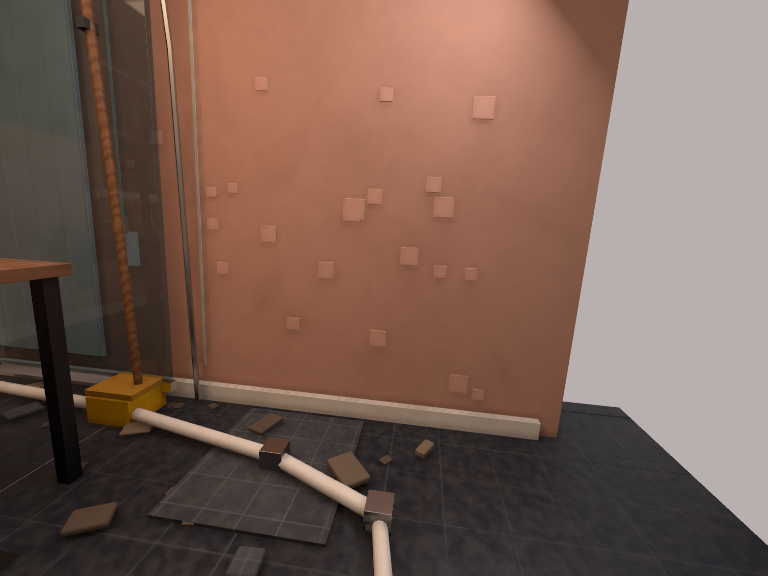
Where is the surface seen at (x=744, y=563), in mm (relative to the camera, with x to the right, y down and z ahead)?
(1137, 869, 1057)

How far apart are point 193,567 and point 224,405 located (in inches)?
35.32

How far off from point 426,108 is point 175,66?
1193 millimetres

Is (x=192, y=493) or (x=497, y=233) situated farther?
(x=497, y=233)

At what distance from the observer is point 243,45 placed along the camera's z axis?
151.6 cm

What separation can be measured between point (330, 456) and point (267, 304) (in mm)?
791

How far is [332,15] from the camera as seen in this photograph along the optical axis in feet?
4.754

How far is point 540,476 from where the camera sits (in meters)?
1.387

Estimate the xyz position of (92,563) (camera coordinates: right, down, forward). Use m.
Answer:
(-0.824, 0.779, 0.948)

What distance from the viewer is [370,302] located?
165.3cm

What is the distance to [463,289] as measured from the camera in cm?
158.5

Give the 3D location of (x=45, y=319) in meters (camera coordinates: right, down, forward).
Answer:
(-1.110, 0.103, 1.099)

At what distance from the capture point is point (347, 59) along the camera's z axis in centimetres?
147.2

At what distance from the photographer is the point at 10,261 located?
1.101 meters

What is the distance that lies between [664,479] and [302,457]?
4.999 feet

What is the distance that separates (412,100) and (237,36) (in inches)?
33.34

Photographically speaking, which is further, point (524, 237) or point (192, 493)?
point (524, 237)

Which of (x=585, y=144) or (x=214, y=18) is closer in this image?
(x=585, y=144)

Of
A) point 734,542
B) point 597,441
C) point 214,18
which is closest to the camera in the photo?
point 734,542

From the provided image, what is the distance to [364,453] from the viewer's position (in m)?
1.467

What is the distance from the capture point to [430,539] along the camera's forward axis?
1.079 metres

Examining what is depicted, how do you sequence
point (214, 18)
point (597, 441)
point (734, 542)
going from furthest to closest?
point (597, 441)
point (214, 18)
point (734, 542)

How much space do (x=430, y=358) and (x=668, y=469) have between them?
1130 mm
